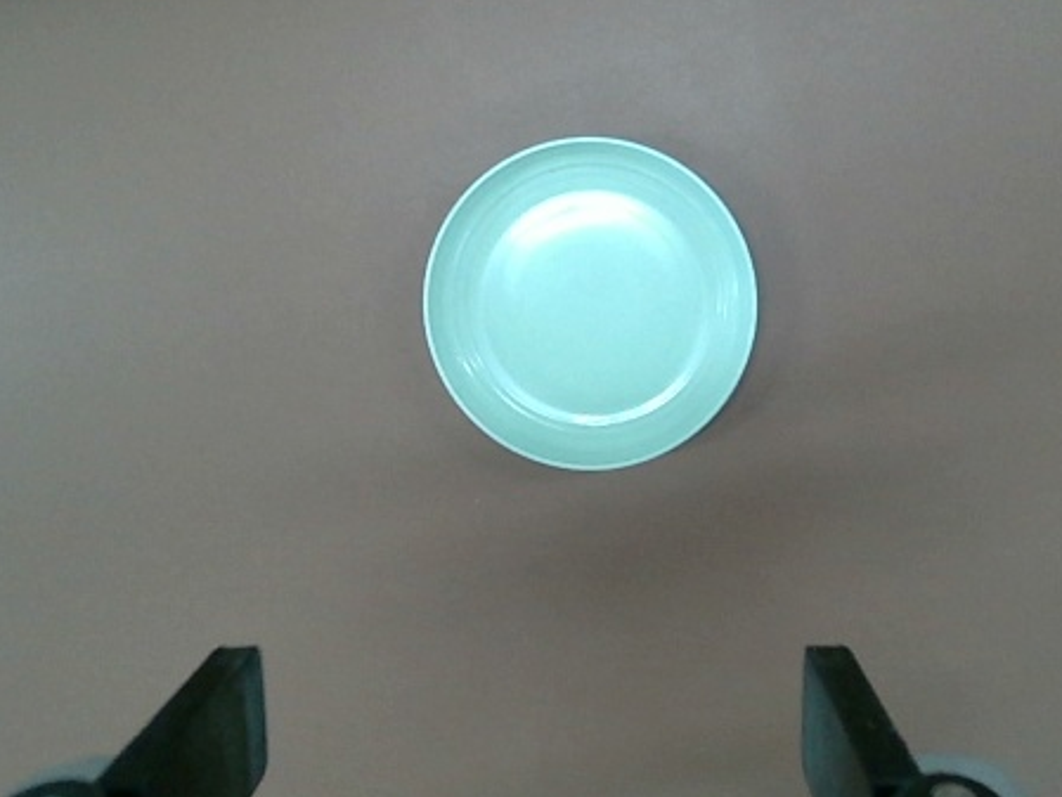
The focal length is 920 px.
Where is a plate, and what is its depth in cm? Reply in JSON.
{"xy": [590, 284], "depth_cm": 56.0}
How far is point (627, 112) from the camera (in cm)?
55.4
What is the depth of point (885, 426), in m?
0.564
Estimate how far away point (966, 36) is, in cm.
53.8
